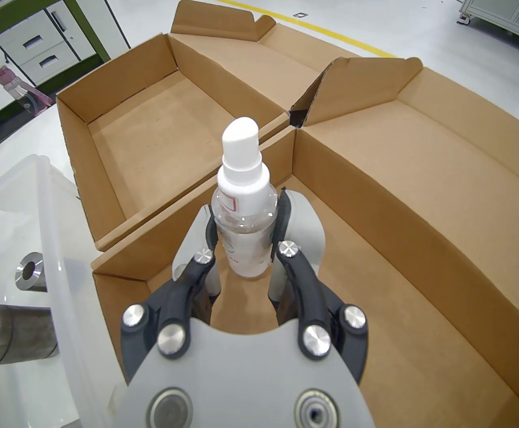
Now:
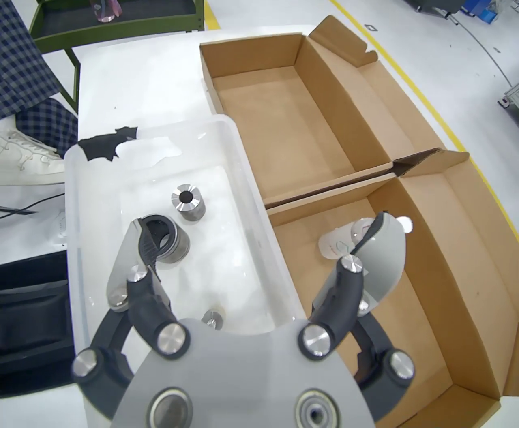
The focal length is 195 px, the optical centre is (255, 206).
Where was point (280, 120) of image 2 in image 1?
[166, 130]
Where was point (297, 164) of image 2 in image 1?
[191, 171]
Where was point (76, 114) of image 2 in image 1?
hidden
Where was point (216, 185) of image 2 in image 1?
hidden
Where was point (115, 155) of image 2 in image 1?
out of view
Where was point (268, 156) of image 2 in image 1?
[154, 176]
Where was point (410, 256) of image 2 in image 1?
[379, 235]
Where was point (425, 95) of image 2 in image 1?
[379, 49]
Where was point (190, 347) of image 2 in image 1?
on the gripper
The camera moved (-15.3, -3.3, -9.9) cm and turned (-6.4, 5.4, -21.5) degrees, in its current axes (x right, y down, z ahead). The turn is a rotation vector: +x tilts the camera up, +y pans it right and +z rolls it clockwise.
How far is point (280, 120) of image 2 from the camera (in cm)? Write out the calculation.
Same point in image 1: (166, 130)
Lens distortion: small
Corrected for the turn = (166, 130) rotated by (6.4, -5.4, 21.5) degrees = (180, 65)
Parallax in x = 180 − 280 = -100 px
Pixels from centre = 180 − 255 = -75 px
Depth = (focal length × move right − pixels from centre × move ahead) / parallax = (195 × (-15.3) − (-75) × (-9.9)) / (-100) = (-2983.5 − 742.5) / (-100) = -3726 / (-100) = 37.3 cm
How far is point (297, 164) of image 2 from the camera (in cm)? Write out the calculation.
Same point in image 1: (191, 171)
Lens distortion: small
Corrected for the turn = (191, 171) rotated by (6.4, -5.4, 21.5) degrees = (191, 121)
Parallax in x = 191 − 297 = -106 px
Pixels from centre = 191 − 255 = -64 px
Depth = (focal length × move right − pixels from centre × move ahead) / parallax = (195 × (-15.3) − (-64) × (-9.9)) / (-106) = (-2983.5 − 633.6) / (-106) = -3617.1 / (-106) = 34.1 cm
